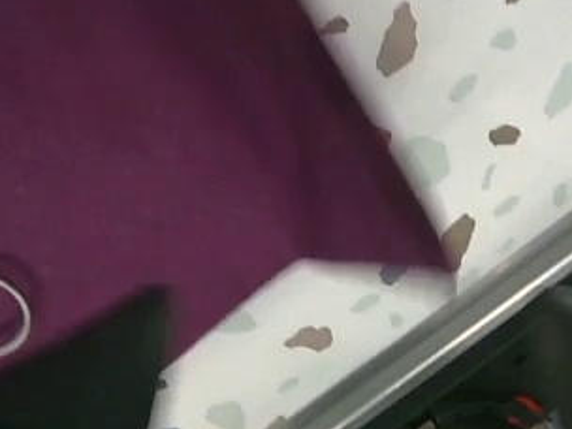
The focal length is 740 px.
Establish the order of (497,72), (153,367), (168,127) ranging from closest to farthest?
1. (153,367)
2. (168,127)
3. (497,72)

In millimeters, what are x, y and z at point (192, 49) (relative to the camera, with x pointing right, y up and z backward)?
(-24, 44, -202)

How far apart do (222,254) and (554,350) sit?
12.9cm

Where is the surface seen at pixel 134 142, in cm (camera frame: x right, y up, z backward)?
(-4.1, 2.0, -20.9)

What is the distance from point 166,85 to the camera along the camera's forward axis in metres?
0.20

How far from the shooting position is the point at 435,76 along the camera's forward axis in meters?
0.24

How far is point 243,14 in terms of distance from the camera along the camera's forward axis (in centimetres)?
20.2

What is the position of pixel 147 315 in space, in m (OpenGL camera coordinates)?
(-0.024, -0.018, -0.134)

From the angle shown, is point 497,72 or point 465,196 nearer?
point 497,72

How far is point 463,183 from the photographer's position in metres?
0.27

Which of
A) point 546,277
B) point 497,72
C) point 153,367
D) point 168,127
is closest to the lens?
point 153,367

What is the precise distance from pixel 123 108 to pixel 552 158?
0.533ft

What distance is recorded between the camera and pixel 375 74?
227 millimetres

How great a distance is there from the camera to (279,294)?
259 millimetres

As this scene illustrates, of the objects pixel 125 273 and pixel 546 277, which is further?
pixel 546 277

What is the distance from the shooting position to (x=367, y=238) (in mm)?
260

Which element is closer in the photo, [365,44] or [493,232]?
[365,44]

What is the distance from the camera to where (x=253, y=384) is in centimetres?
27.8

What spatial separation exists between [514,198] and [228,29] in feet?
0.45

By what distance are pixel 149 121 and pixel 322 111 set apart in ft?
0.17

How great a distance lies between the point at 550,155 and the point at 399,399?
0.392 ft

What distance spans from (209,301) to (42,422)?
0.516ft

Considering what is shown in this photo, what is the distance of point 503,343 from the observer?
0.31m
